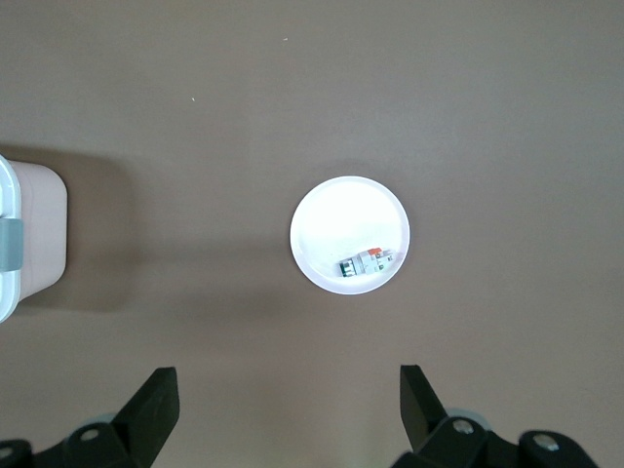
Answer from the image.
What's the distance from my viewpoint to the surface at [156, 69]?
57.6cm
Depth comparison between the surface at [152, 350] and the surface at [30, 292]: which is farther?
the surface at [152, 350]
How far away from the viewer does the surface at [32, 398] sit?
64.6cm
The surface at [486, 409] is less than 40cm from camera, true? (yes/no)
no
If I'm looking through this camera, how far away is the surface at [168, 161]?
59.3cm
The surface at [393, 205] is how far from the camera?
58.3cm
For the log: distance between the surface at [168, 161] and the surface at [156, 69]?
14.0cm
